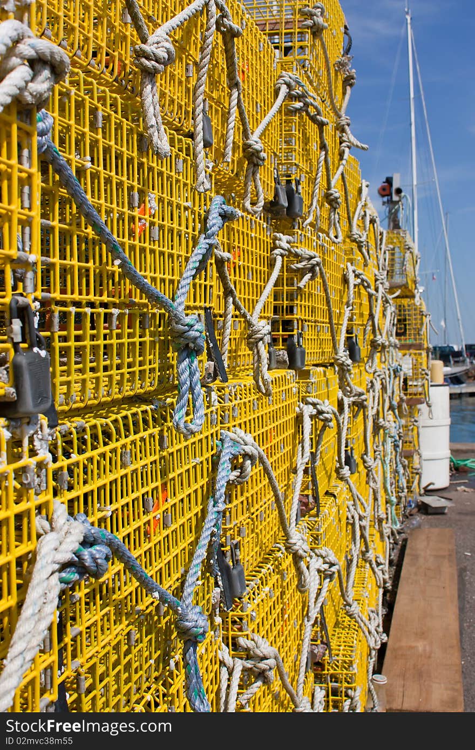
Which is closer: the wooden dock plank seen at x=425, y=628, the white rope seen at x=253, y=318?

white rope

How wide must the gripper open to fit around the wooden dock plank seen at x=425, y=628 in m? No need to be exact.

0.3

